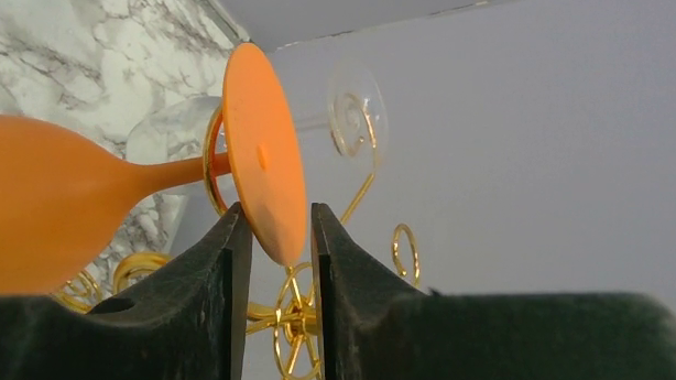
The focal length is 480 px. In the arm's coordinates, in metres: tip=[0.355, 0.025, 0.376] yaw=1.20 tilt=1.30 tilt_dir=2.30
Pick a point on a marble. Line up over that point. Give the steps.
Marble: pixel (93, 45)
Spot straight below the gripper: (271, 211)
Offset right in the picture ≈ 0.169 m, ignoring height (the point only appears left of the landing spot because of the viewpoint)
Offset up in the picture ≈ 0.188 m
Picture right, in the arm's axes = (cos(yaw), sin(yaw)) = (cos(1.20), sin(1.20)) = (0.362, 0.932)
Picture up, in the arm's axes = (-sin(yaw), cos(yaw)) = (-0.932, 0.362)
Move = offset right × picture right + offset up × picture up = 0.169 × (0.362, 0.932) + 0.188 × (-0.932, 0.362) = (-0.114, 0.226) m
Goal = tip + move = (0.355, 0.025) + (-0.114, 0.226) = (0.241, 0.251) m
Distance to move = √((-0.114)² + 0.226²) = 0.253 m
Lined up already (within 0.02 m)? 0.253 ≥ 0.02, so no
